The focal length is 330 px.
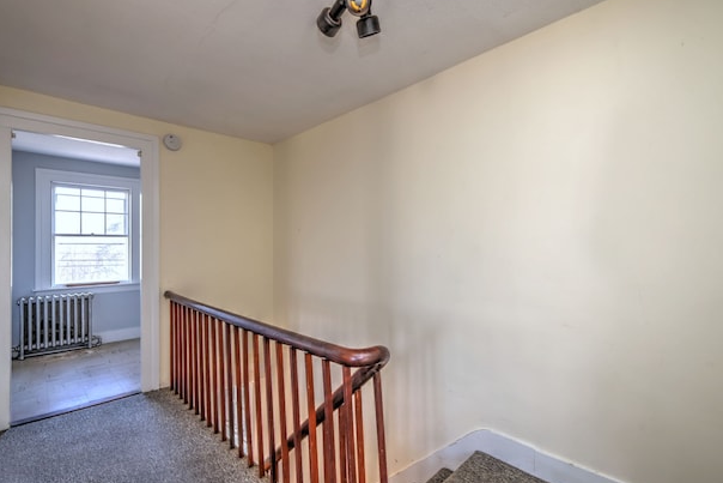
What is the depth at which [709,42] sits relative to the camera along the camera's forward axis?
1.19 meters

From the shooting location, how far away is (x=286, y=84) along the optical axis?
2.09m

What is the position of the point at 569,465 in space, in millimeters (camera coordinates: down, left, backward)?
(997, -923, -1466)

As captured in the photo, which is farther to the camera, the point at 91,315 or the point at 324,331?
the point at 91,315

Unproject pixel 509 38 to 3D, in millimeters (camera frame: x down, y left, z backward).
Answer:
(-999, -729, -1649)

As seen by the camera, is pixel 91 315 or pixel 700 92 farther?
pixel 91 315

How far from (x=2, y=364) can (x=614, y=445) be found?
3422 millimetres

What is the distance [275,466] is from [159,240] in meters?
1.99

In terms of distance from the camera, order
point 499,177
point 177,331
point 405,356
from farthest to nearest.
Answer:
point 177,331 > point 405,356 > point 499,177

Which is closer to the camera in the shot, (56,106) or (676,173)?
(676,173)

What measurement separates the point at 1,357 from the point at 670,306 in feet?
11.8

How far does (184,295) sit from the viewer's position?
281 cm

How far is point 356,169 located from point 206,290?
68.3 inches

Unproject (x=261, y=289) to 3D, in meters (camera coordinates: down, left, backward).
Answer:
(0.48, 1.01, -3.32)

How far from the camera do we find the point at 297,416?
55.1 inches

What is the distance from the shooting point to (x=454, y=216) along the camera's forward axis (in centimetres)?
189

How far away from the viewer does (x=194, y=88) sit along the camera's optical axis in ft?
6.98

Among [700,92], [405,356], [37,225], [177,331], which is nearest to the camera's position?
[700,92]

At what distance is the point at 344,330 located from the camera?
257 centimetres

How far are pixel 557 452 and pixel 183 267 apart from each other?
9.33ft

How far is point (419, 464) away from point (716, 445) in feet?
4.55

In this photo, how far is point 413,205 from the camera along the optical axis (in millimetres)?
2093

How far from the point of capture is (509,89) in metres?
1.68
